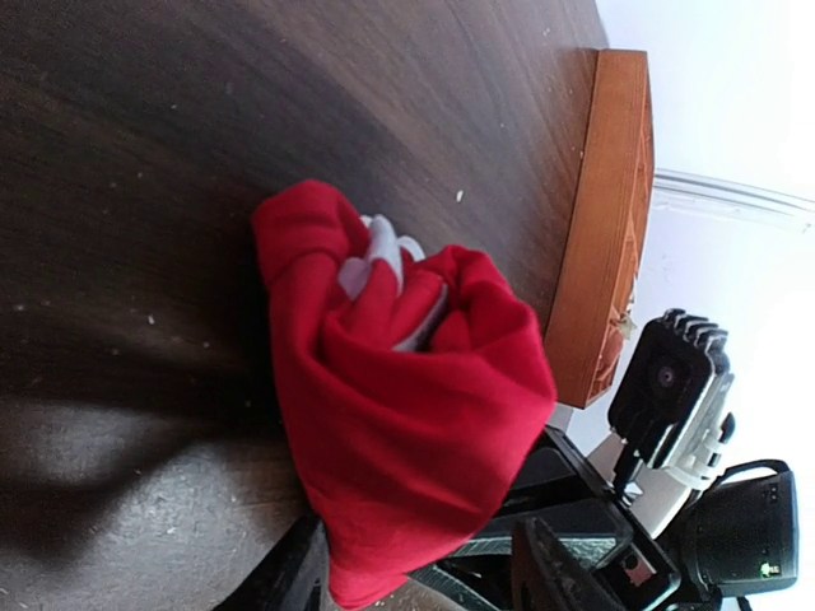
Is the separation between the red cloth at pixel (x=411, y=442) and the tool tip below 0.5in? Nope
